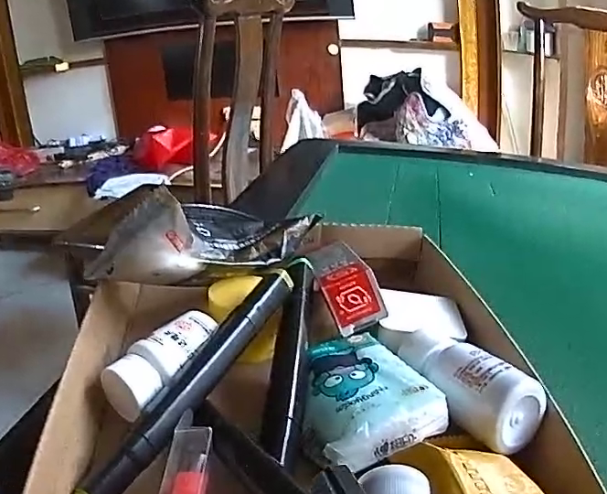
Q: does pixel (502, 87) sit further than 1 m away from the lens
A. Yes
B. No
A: A
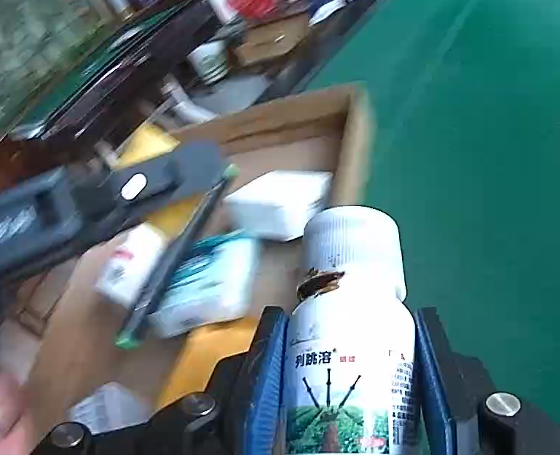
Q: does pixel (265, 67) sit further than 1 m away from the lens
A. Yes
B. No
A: A
